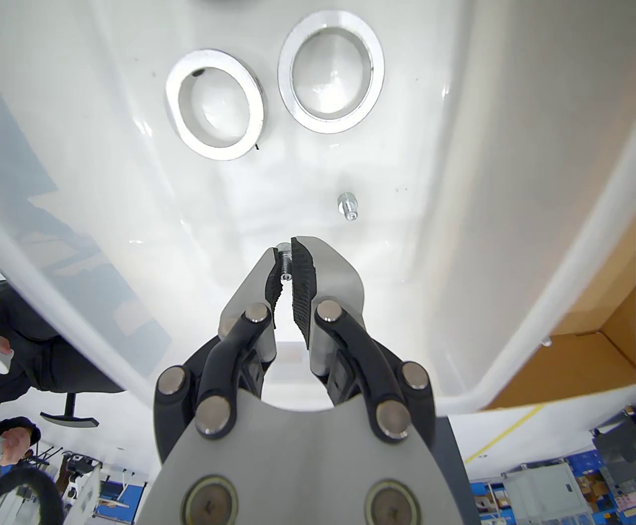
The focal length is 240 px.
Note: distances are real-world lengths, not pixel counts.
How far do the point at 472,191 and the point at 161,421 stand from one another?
178 mm

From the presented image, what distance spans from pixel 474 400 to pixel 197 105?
0.736 feet

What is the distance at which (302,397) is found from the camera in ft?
0.475

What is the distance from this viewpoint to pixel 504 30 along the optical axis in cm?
9.4

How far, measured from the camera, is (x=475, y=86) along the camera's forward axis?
11.2 centimetres

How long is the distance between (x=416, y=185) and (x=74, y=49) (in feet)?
0.677

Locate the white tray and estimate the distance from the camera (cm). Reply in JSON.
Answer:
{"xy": [497, 199], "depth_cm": 11.8}

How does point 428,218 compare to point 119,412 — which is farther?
point 119,412

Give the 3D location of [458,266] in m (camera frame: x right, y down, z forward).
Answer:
(0.102, 0.006, 0.152)

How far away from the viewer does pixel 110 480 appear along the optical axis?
412.2 centimetres

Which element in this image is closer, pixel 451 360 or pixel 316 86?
pixel 316 86

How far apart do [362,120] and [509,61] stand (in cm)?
7.2

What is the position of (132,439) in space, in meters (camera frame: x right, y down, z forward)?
(-2.283, 2.443, 3.062)

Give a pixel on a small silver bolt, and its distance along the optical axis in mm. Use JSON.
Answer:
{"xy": [283, 251], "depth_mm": 128}

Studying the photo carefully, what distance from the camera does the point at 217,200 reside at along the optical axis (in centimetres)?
16.4

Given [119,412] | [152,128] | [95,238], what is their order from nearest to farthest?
[152,128], [95,238], [119,412]

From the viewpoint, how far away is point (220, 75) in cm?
11.8

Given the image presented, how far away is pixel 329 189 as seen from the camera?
15.5 centimetres

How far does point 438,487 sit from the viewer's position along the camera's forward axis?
0.046m
